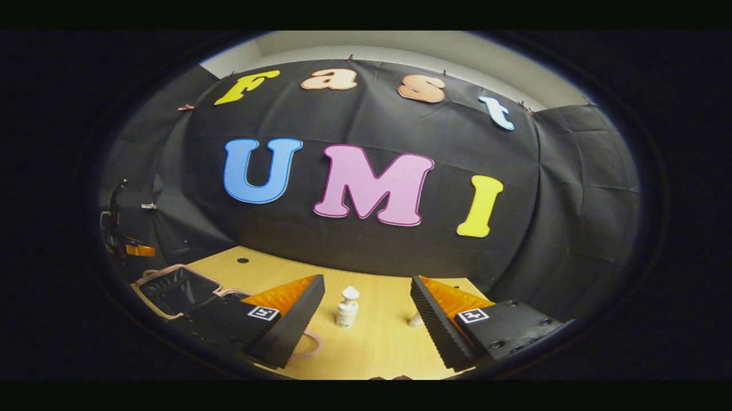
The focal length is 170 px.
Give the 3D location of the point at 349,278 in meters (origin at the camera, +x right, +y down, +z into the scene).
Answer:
(-0.068, 0.267, 0.647)

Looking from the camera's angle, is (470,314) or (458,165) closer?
(470,314)

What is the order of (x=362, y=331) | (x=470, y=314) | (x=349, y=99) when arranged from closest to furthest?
(x=470, y=314), (x=362, y=331), (x=349, y=99)

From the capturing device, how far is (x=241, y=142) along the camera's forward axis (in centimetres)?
49.9

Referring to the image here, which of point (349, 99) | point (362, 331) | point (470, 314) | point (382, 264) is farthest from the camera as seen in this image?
point (382, 264)

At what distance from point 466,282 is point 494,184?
1.803 ft

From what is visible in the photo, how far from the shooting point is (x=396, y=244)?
642 millimetres

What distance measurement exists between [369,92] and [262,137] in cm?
46.1

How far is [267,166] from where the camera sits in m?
0.55

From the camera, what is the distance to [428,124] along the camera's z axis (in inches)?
20.12

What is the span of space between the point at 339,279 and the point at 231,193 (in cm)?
62.9

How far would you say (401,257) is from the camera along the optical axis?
2.171 ft

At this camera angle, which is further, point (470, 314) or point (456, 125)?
point (456, 125)

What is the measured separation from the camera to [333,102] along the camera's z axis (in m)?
0.48

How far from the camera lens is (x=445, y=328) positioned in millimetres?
64

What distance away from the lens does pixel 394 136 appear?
1.718 ft

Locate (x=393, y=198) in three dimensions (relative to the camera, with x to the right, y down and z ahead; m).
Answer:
(0.091, -0.079, 0.583)

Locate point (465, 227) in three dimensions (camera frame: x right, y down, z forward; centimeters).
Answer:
(40.4, 3.8, 62.1)

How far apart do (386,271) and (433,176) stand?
0.46m

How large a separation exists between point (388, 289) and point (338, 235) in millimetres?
302

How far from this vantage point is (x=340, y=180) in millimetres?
562

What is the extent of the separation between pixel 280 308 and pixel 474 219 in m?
0.73

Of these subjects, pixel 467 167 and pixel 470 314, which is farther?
pixel 467 167
